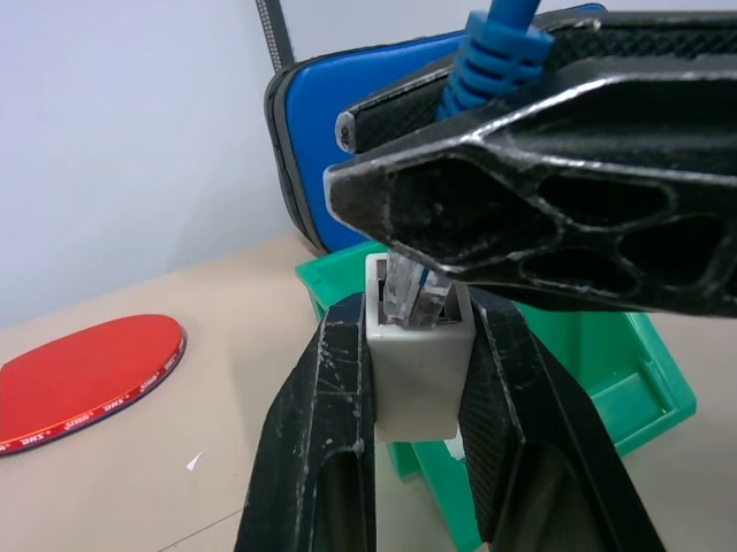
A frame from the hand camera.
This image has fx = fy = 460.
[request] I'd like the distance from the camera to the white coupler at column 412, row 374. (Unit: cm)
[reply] I'd estimate 7.6 cm.
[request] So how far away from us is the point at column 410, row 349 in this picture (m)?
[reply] That's 0.073 m.
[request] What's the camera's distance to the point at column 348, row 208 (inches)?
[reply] Roughly 2.3 in.
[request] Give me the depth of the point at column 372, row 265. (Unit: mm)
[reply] Depth: 85 mm.
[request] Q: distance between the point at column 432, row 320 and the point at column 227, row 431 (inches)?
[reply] Best guess: 10.2 in.
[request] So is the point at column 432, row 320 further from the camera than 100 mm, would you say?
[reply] No.
